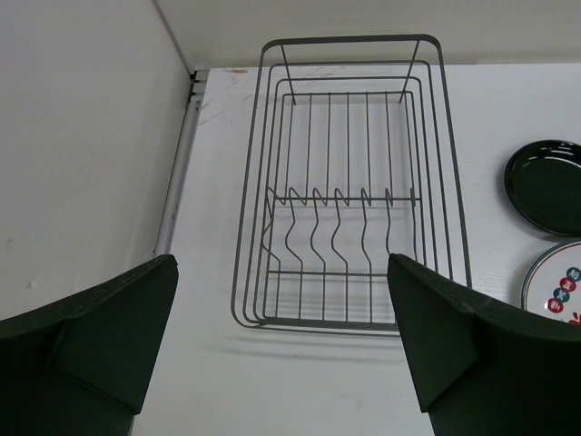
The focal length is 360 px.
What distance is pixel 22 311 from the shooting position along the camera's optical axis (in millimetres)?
332

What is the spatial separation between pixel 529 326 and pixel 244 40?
2.081 ft

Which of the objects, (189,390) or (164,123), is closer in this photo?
(189,390)

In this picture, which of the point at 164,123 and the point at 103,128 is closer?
the point at 103,128

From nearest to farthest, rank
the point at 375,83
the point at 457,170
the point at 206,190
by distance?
the point at 457,170
the point at 206,190
the point at 375,83

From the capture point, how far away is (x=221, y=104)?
0.617m

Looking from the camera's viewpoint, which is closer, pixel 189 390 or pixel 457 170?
pixel 189 390

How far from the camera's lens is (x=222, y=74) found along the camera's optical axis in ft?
2.112

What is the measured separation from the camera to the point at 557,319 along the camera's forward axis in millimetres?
440

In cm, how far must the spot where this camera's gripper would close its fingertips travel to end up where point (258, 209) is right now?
39.1

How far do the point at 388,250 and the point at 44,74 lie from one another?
0.444 m

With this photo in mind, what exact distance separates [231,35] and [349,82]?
0.211 metres

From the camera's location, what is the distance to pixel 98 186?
431 mm

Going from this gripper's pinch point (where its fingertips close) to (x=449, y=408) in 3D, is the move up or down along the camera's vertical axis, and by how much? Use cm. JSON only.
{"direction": "down", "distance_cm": 3.2}

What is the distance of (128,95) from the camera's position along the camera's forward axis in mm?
480

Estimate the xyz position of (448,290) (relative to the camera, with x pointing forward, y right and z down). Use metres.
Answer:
(0.100, 0.044, 0.019)

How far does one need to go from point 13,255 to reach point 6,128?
113 mm

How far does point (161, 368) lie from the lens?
465 millimetres

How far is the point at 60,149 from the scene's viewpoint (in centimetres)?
36.8

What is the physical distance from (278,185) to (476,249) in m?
0.295

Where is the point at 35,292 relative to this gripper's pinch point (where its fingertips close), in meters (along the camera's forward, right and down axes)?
(0.196, -0.247, 0.052)

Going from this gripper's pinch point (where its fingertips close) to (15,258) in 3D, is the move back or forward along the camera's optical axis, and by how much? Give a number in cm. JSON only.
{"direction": "forward", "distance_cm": 17.3}

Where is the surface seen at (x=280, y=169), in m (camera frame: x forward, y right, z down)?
(0.553, -0.019, -0.083)

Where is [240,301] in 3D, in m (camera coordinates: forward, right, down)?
(0.488, -0.073, 0.107)

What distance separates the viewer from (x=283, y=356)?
17.95 inches

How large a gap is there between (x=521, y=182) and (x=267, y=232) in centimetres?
37.3

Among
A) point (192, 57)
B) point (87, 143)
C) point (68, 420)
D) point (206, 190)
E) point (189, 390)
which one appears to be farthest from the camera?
point (192, 57)
